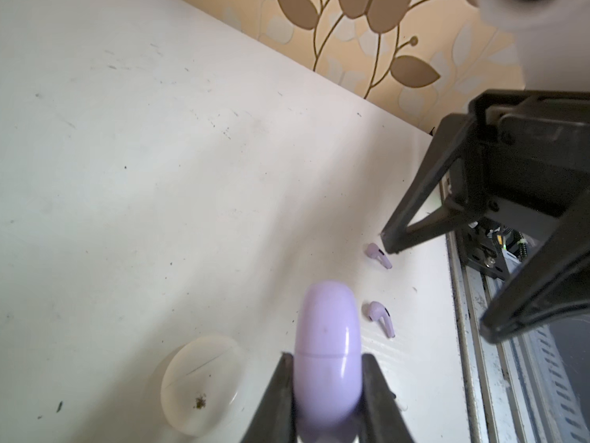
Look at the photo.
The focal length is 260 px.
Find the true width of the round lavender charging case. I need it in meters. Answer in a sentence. I'd put it at 0.020 m.
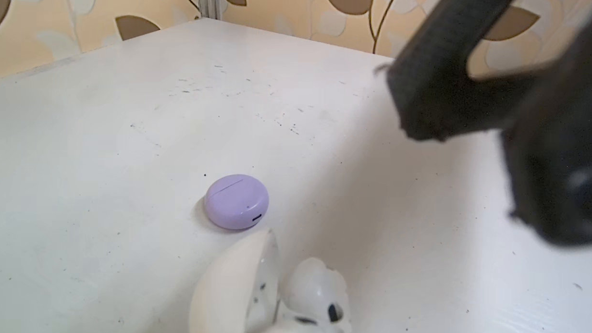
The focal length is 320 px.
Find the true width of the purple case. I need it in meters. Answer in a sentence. I'd put it at 0.049 m.
